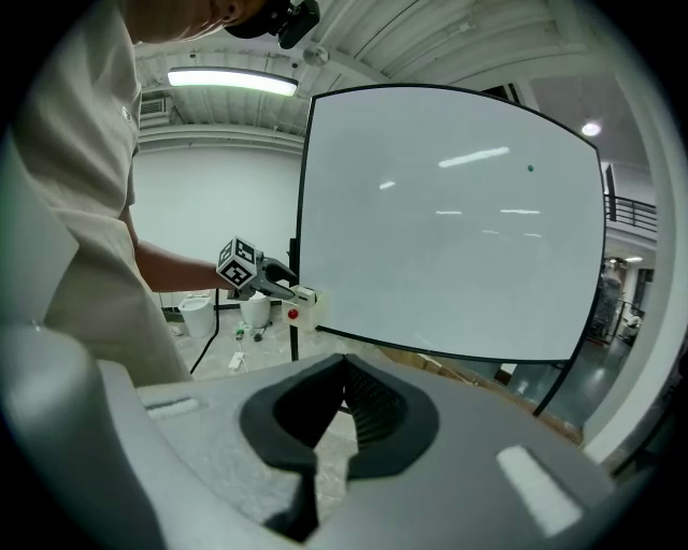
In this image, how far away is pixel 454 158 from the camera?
0.357m

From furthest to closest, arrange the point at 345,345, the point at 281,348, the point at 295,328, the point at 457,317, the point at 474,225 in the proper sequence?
the point at 345,345
the point at 281,348
the point at 295,328
the point at 457,317
the point at 474,225

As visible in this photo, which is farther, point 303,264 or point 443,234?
point 303,264

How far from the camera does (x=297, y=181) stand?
241.6cm

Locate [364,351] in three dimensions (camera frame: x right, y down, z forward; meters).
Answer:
(0.225, 0.857, 1.702)

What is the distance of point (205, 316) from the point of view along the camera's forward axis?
61.38 inches

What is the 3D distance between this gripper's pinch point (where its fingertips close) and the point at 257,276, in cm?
31.9

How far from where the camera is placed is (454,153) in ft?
1.157

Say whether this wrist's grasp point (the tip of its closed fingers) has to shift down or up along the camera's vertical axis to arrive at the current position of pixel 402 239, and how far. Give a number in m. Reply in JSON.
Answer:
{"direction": "up", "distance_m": 0.158}

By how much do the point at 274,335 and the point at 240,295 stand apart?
1710 millimetres

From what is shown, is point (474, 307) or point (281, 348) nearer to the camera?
point (474, 307)

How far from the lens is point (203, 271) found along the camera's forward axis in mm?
301

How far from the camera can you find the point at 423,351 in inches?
19.19

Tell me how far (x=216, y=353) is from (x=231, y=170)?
2.448 meters

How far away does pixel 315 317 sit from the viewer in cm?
50.9

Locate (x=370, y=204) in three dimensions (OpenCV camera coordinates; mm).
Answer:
(77, -212, 464)

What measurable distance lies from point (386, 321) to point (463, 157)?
0.562 metres

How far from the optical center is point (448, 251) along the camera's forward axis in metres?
0.417

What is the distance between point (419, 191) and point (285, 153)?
275.1cm

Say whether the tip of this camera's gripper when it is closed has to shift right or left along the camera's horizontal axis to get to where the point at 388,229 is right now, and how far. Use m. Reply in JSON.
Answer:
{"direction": "right", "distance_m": 0.136}

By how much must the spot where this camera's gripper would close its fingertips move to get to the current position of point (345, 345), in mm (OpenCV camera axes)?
(17, 766, 1691)

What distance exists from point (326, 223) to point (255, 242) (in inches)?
88.58

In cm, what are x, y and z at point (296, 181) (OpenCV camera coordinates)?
(-80.1, -155.2, 240.7)

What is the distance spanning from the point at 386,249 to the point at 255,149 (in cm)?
280.1

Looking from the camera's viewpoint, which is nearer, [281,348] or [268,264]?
[268,264]

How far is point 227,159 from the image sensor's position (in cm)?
178.6

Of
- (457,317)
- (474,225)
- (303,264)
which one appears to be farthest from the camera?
(303,264)
